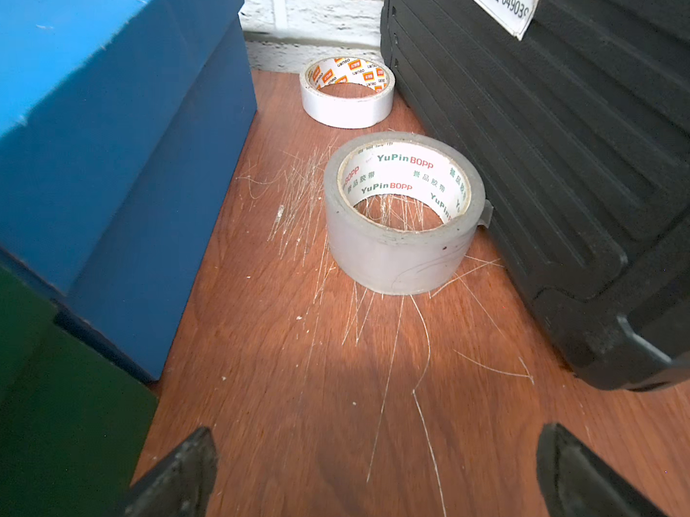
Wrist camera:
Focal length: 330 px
1. What do the fingertips have to move, sideways, up/down and forward/back, to reach the black case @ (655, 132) in centimetres?
right: 9.0, up: 7.5 and forward: 5.3
2. What distance lies between the blue shoebox @ (68, 63) and the tips of the gripper in centimetres? Number only.
15.0
3. Break down the path from the hand to the white tape roll @ (401, 263) into its three gripper-frame parts. [centimetres]
right: 0.8, up: 0.8 and forward: 9.5
